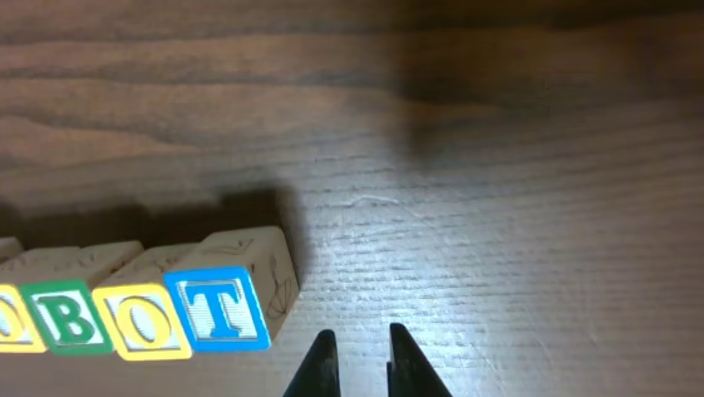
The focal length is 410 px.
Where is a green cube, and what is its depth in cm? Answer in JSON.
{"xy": [58, 300], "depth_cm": 14.0}
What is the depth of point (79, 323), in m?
0.14
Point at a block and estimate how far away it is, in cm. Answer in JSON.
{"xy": [231, 283], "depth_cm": 12.2}
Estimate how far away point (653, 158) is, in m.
0.12
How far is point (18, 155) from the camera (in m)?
0.16
